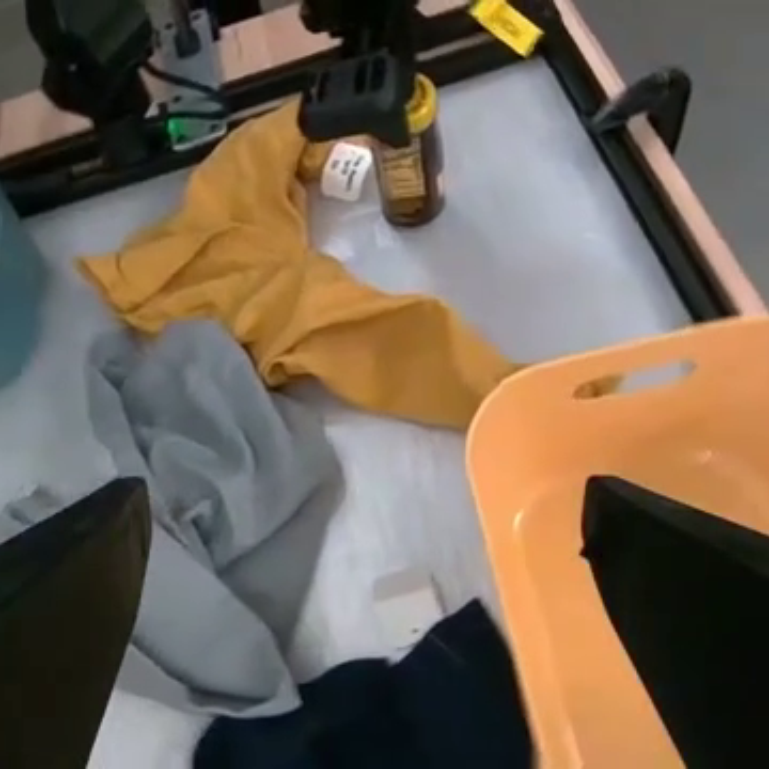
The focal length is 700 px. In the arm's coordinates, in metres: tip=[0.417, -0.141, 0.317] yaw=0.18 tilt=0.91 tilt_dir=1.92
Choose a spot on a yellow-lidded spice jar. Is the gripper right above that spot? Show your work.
Yellow-lidded spice jar: at (406, 163)
Going straight down, the gripper lands at: (447, 709)
Gap right in the picture ≈ 0.009 m (as if seen from straight overhead; perspective puts the point's pixel left of the landing spot)
Gap up in the picture ≈ 0.344 m
Picture right, in the arm's axes = (cos(yaw), sin(yaw)) = (cos(0.18), sin(0.18)) = (0.984, 0.179)
Picture up, in the arm's axes = (-sin(yaw), cos(yaw)) = (-0.179, 0.984)
Move = gap right × picture right + gap up × picture up = 0.009 × (0.984, 0.179) + 0.344 × (-0.179, 0.984) = (-0.053, 0.340) m
Target = tip + move = (0.417, -0.141) + (-0.053, 0.340) = (0.364, 0.199) m
Length of the move = √((-0.053)² + 0.340²) = 0.344 m
Lined up (within 0.02 m)? 0.344 ≥ 0.02, so no
